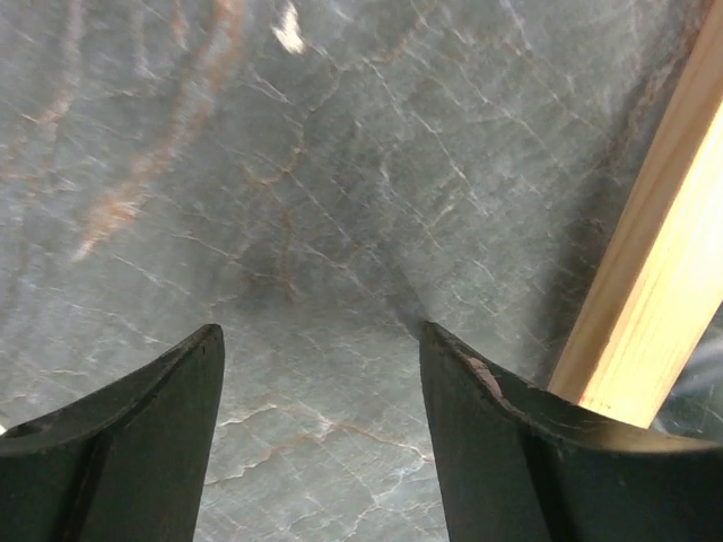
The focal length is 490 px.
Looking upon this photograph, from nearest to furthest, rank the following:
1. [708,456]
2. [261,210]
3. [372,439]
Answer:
[708,456] → [261,210] → [372,439]

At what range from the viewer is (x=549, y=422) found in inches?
3.04

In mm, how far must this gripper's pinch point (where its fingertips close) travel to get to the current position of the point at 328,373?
21

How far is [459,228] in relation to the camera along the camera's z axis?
13.9 centimetres

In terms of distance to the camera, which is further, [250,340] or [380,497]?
[380,497]

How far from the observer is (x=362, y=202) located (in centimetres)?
13.8

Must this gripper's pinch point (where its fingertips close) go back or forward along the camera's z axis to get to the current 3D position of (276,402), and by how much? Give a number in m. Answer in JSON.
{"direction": "forward", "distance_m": 0.023}

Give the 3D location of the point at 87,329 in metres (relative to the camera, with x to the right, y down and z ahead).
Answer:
(-0.097, 0.021, 0.166)

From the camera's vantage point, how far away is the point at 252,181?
13.8 centimetres

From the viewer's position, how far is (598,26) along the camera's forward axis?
11.6 centimetres

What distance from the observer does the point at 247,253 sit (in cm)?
14.8

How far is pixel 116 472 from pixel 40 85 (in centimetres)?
11.8

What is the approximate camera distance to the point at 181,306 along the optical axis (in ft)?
0.519

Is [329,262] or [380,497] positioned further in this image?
[380,497]

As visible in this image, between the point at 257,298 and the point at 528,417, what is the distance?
96 mm

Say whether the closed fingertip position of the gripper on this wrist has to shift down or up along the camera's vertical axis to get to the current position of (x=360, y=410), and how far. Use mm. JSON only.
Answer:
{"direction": "down", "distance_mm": 29}

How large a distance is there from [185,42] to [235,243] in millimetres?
57

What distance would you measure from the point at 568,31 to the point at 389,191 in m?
0.056

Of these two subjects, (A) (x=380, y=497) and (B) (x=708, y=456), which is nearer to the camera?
(B) (x=708, y=456)

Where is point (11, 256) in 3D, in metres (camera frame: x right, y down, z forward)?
(-0.119, -0.005, 0.157)

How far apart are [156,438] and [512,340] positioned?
0.106 m

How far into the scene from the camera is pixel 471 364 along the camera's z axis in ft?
0.354

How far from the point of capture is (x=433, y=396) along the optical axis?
0.425 feet

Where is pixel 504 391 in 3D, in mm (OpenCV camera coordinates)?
(27, 23, 94)

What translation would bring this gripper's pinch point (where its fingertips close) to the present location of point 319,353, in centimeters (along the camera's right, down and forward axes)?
(-0.1, 0.8, 1.2)

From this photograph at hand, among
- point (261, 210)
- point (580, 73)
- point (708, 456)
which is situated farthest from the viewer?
point (261, 210)
